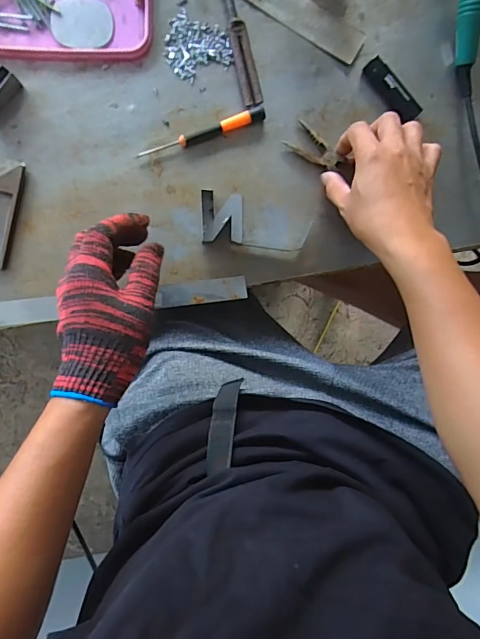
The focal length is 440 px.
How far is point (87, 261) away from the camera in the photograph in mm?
348

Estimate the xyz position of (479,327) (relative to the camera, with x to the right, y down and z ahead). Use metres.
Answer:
(0.193, 0.006, 0.355)

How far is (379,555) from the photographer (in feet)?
1.003

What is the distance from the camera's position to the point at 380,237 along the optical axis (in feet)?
1.310

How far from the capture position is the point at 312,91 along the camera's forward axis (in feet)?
1.590

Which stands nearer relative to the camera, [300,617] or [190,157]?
[300,617]

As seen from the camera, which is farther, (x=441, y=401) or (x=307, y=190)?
(x=307, y=190)

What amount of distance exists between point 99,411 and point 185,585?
0.140 m

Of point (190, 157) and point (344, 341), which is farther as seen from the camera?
point (344, 341)

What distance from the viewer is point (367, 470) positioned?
0.434 meters

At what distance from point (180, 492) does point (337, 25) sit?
51.0 centimetres

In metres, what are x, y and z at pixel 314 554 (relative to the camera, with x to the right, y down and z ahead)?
(0.050, 0.158, 0.297)

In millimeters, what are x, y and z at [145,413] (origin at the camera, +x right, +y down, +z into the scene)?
(-98, 98, 458)

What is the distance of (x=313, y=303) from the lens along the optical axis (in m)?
1.289

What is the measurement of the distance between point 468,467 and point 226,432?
0.682 feet

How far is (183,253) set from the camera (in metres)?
0.488

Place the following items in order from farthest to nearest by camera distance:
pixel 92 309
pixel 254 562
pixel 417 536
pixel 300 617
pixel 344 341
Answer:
pixel 344 341
pixel 417 536
pixel 92 309
pixel 254 562
pixel 300 617

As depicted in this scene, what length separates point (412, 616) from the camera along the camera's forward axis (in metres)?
0.270

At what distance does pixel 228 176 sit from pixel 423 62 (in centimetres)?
25.8

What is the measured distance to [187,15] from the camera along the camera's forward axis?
18.21 inches

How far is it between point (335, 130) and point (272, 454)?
0.354 m

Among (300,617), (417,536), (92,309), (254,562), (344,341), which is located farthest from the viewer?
(344,341)

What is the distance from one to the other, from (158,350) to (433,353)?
291 mm
